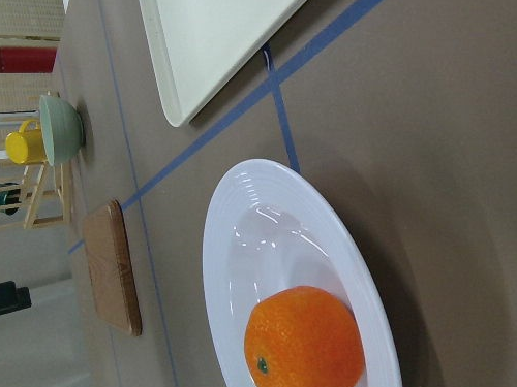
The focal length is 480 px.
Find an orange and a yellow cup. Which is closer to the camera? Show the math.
Orange: at (303, 344), depth ≈ 25.0 cm
Yellow cup: at (25, 148), depth ≈ 97.9 cm
Comparison: 25.0 < 97.9
Answer: orange
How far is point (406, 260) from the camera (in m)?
0.25
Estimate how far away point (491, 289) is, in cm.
21.1
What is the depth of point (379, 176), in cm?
25.9
